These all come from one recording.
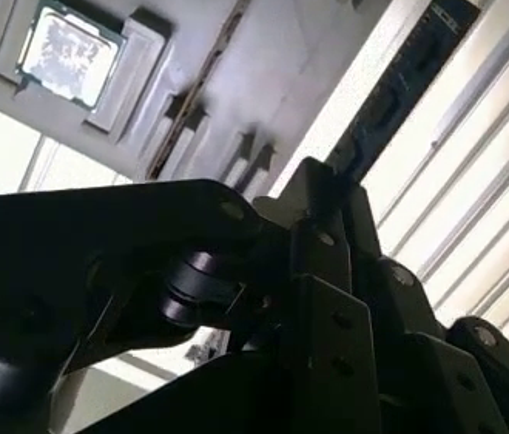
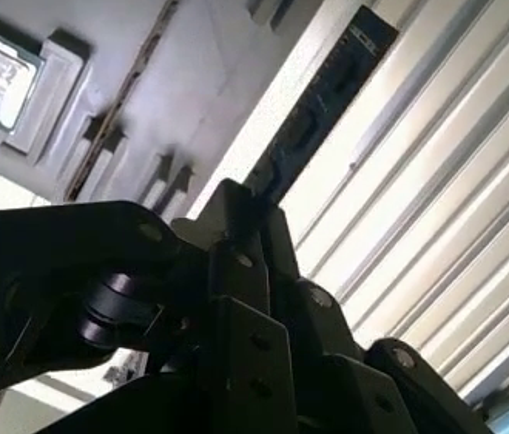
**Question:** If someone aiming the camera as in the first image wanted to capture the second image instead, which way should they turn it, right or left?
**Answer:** right

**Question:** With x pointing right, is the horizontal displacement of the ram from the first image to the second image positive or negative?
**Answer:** negative

